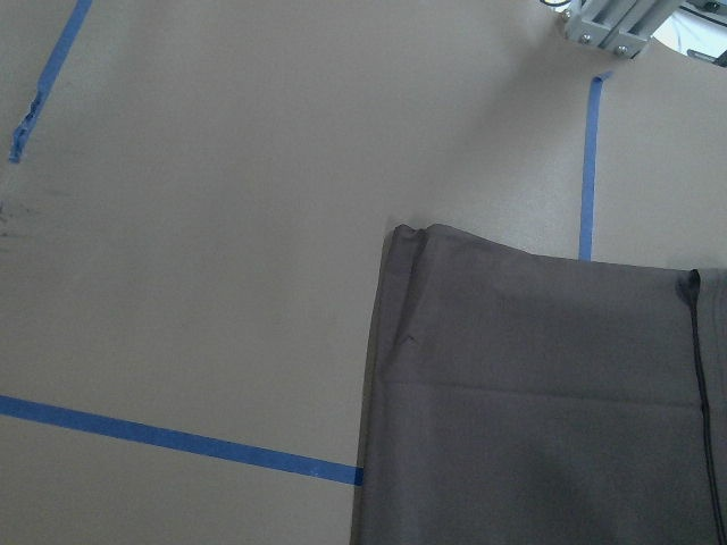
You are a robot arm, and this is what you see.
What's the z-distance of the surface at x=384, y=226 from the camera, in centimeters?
37.2 centimeters

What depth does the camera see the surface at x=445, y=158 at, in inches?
15.6 inches

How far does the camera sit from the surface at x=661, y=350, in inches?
14.9 inches

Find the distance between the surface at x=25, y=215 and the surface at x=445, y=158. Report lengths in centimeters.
28.6 centimeters

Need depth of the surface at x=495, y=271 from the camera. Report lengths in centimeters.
37.4 centimeters

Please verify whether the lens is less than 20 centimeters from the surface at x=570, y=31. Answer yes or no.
no

